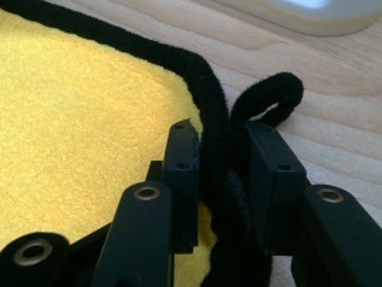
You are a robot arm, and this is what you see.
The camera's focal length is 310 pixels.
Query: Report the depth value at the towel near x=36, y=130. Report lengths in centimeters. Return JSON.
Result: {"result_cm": 12.0}
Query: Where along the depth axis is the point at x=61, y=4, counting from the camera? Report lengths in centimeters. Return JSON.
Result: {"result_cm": 16.8}
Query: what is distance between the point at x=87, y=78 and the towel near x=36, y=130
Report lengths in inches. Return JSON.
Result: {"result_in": 1.2}
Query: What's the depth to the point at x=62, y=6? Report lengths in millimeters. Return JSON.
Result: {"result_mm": 153}
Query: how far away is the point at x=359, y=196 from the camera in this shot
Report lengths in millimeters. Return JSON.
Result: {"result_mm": 106}
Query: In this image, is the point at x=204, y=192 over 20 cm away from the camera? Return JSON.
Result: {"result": false}
